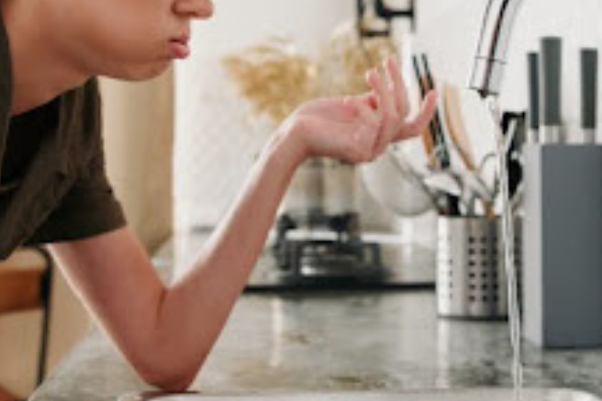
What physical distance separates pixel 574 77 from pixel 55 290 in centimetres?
190

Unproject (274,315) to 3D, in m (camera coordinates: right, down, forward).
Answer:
(-0.03, 0.15, 1.58)

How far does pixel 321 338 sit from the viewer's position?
1.40 meters

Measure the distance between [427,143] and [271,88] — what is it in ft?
4.44

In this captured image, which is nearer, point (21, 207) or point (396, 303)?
point (21, 207)

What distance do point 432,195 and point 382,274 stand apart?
326 millimetres

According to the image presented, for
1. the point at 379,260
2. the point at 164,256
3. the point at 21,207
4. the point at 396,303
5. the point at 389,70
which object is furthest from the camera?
the point at 164,256

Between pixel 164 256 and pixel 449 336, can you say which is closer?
pixel 449 336

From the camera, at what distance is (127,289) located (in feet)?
4.02

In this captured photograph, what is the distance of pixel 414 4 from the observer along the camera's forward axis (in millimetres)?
2981

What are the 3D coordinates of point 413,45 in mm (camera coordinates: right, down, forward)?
(171, -236, 1780)

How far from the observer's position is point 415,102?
1.45 metres

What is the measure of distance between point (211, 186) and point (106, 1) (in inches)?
93.8

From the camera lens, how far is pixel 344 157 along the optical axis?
1283 millimetres

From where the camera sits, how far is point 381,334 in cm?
141

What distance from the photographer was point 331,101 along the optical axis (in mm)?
1285

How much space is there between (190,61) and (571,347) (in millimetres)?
2275

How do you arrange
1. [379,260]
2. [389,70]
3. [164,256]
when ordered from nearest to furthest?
[389,70], [379,260], [164,256]

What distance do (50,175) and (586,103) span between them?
58 cm

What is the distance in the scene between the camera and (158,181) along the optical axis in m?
2.91

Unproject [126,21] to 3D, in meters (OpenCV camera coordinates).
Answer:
(-0.14, -0.14, 0.94)

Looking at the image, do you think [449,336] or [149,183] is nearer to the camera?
[449,336]

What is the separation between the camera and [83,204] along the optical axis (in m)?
1.22
